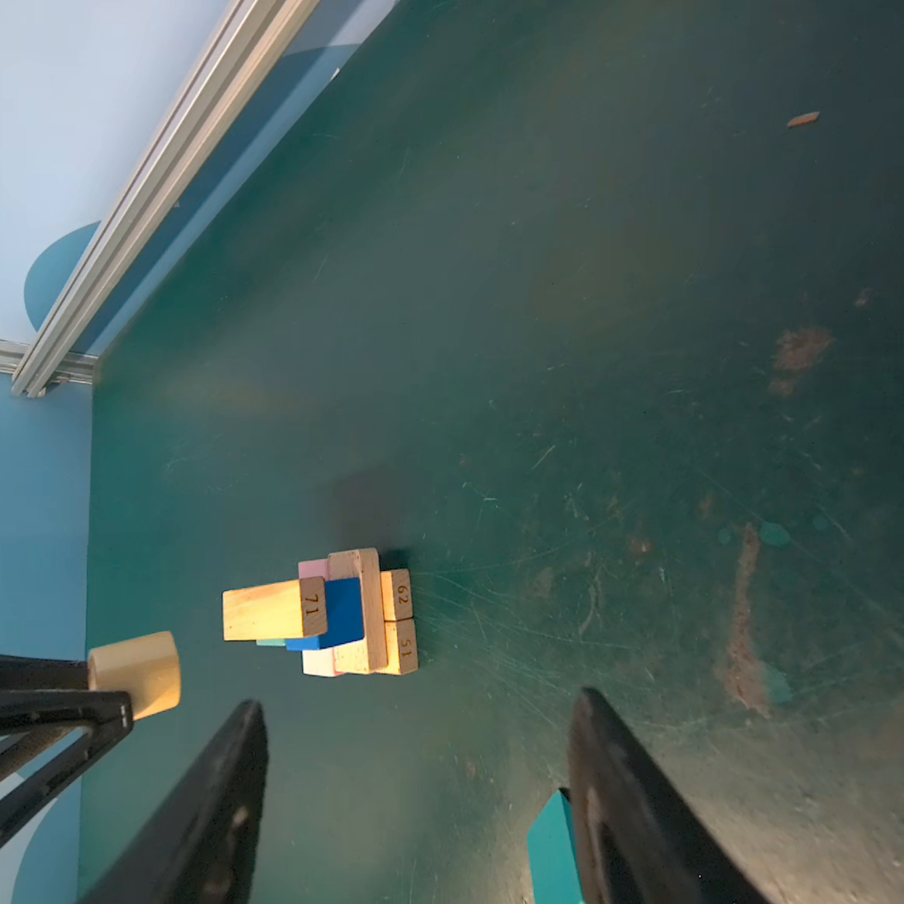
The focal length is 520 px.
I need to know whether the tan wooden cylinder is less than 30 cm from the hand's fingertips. Yes
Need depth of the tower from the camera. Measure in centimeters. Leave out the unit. 26.6
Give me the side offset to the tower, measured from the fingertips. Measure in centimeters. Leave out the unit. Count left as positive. 3.0
